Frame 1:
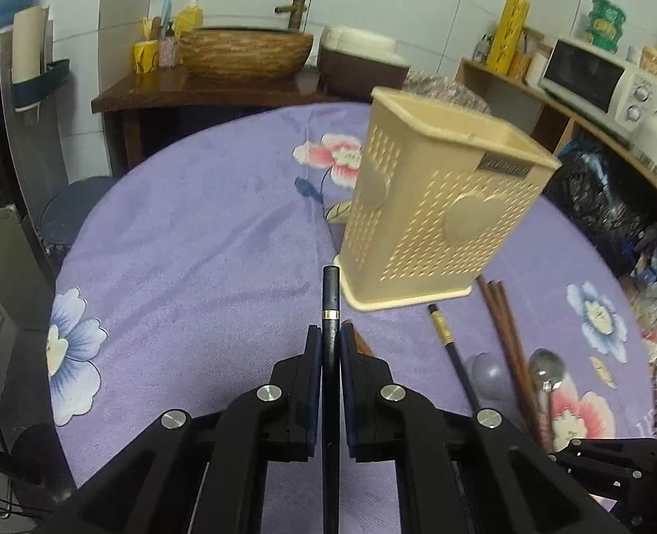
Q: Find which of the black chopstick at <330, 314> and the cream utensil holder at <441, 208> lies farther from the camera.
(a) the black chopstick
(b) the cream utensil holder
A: (b) the cream utensil holder
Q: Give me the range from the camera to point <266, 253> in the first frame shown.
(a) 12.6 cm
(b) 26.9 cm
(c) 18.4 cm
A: (b) 26.9 cm
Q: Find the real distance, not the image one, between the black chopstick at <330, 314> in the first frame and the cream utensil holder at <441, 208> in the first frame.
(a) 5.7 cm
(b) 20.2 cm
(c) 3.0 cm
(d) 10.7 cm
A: (d) 10.7 cm
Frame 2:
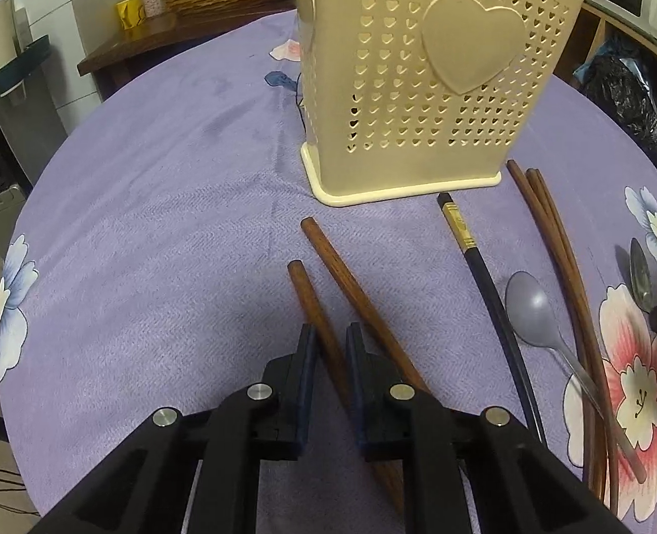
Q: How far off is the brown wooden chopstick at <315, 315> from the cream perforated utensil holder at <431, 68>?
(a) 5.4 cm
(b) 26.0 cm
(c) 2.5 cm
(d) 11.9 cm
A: (d) 11.9 cm
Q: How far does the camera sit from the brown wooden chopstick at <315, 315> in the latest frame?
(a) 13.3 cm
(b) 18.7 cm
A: (a) 13.3 cm
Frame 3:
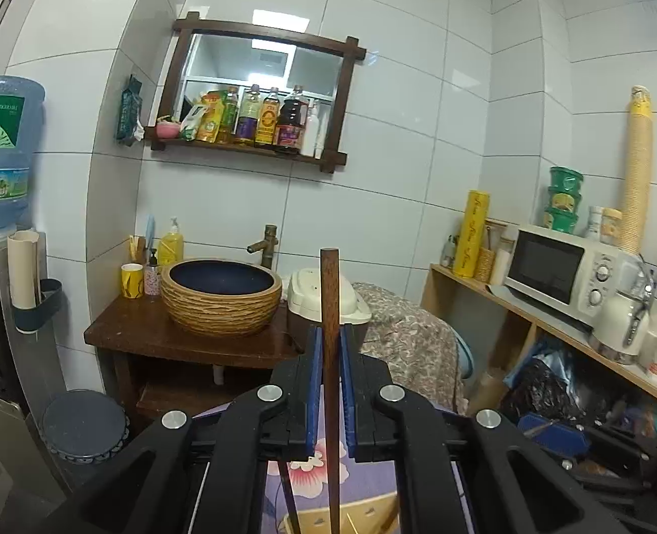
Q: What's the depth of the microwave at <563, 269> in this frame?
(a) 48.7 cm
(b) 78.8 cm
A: (b) 78.8 cm
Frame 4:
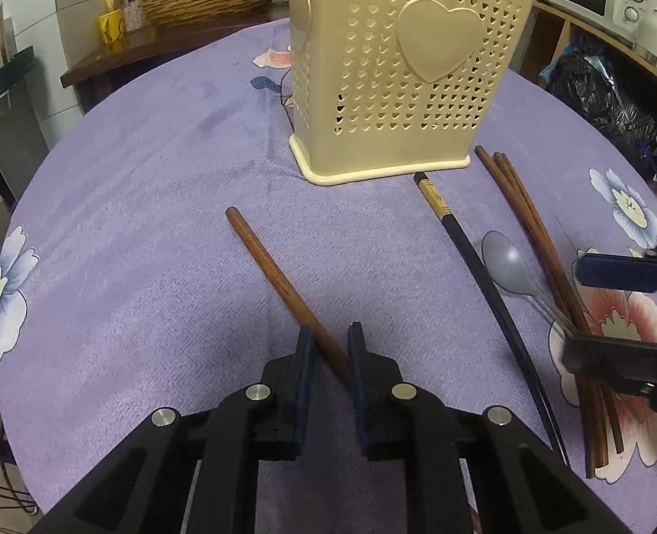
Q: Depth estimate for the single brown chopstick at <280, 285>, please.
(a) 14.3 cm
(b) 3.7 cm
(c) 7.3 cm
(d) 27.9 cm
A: (a) 14.3 cm
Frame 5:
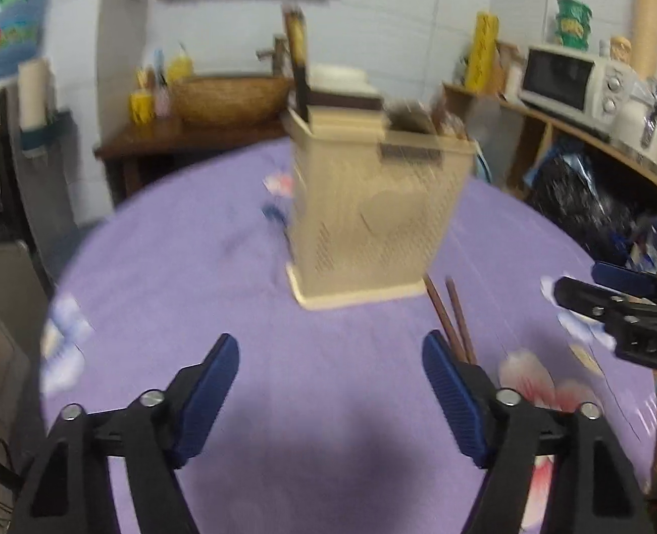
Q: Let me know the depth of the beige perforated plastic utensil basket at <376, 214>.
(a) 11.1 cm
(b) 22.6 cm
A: (b) 22.6 cm
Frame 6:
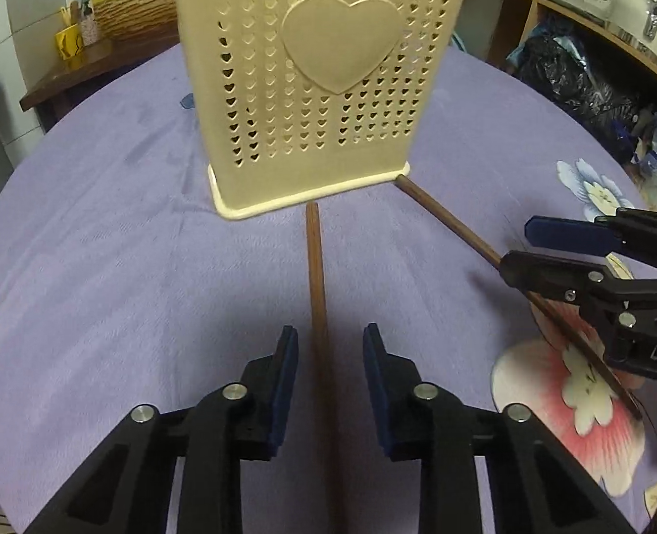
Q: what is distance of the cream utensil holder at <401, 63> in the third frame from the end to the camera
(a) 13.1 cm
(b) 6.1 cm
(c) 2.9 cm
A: (a) 13.1 cm
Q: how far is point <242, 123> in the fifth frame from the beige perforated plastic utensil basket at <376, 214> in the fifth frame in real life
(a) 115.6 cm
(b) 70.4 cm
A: (b) 70.4 cm
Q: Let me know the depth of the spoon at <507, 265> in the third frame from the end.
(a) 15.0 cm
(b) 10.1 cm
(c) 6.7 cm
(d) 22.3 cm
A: (a) 15.0 cm
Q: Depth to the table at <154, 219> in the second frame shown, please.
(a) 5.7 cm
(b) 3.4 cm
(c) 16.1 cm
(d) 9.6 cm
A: (c) 16.1 cm
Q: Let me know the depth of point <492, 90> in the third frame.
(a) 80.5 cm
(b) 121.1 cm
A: (b) 121.1 cm
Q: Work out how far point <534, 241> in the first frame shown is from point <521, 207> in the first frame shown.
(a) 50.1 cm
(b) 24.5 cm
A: (b) 24.5 cm
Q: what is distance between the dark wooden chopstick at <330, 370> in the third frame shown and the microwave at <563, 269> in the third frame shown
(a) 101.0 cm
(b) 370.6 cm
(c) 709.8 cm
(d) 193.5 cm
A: (a) 101.0 cm
